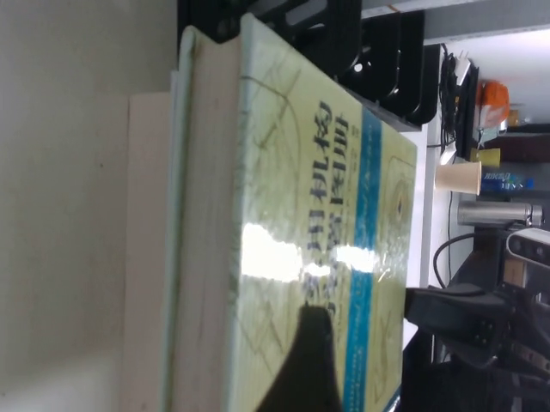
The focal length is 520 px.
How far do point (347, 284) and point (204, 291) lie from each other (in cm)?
10.5

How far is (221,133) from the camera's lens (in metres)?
0.150

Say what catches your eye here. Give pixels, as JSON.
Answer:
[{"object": "steel flask", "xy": [494, 212]}]

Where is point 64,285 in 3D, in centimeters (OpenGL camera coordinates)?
(-8.8, -3.1, -22.1)

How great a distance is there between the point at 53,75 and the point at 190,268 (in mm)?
111

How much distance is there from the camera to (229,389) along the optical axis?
0.492ft

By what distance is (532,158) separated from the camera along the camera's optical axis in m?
3.070

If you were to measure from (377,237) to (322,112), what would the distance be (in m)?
0.114

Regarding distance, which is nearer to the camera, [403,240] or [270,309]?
[270,309]

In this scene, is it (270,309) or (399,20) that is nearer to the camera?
(270,309)

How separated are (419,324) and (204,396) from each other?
25.5 cm

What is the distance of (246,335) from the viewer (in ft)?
0.502

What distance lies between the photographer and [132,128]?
251 millimetres

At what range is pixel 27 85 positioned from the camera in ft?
0.662

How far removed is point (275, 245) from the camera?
16.6 cm

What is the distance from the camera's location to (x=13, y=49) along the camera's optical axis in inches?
7.72

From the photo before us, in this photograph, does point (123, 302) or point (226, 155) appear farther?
point (123, 302)

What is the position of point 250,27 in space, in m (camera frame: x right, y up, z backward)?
(-0.006, 0.051, -0.144)
